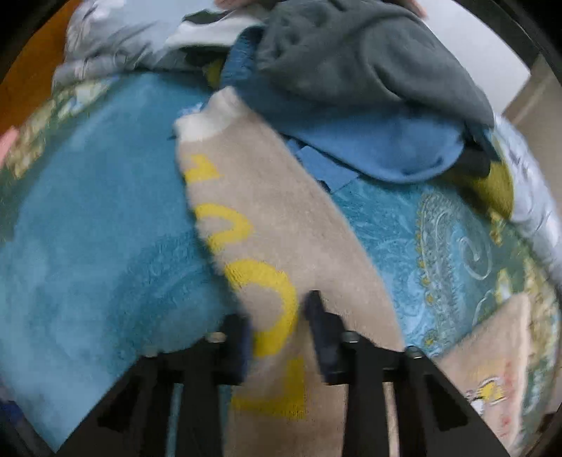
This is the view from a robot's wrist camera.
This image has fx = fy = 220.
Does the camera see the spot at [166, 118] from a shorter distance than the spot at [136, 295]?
no
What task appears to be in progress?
Handling or sorting clothes
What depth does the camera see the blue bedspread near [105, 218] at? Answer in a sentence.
From the lens, the blue bedspread near [105, 218] is about 0.160 m away.
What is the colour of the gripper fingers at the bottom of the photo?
The gripper fingers are black.
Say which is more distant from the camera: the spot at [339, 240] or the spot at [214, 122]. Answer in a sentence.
Between the spot at [339, 240] and the spot at [214, 122], the object deeper in the scene is the spot at [214, 122].
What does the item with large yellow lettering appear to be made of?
Soft fabric
